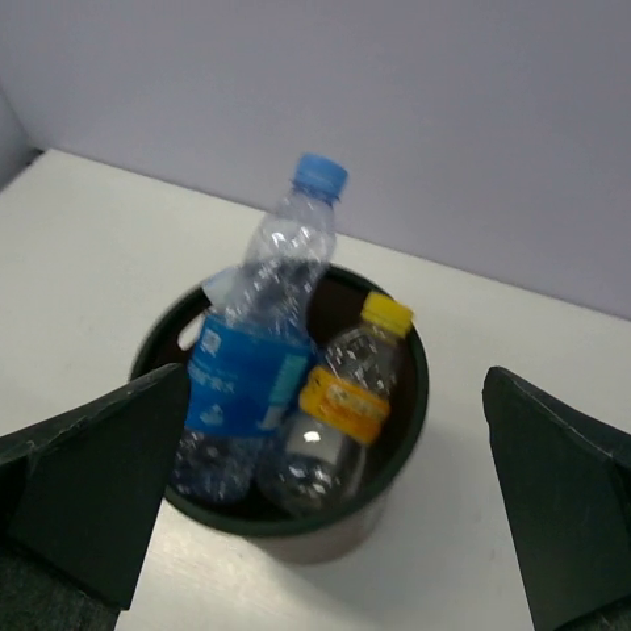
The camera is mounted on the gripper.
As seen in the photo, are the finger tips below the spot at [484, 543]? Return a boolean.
False.
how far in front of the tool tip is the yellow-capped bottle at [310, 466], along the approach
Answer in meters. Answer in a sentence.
Along where the gripper points, the separation between its tips and the yellow-capped bottle at [310, 466] is 0.052 m.
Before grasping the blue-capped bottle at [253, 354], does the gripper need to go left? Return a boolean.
true
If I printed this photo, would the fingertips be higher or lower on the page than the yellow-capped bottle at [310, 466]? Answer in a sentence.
In the photo, the fingertips appear higher than the yellow-capped bottle at [310, 466].
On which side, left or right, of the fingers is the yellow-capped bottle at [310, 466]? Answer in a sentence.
The yellow-capped bottle at [310, 466] is positioned to the gripper's left.
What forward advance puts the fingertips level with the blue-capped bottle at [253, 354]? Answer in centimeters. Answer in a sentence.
For the fingertips to be even with the blue-capped bottle at [253, 354], the arm must advance 9.5 cm.
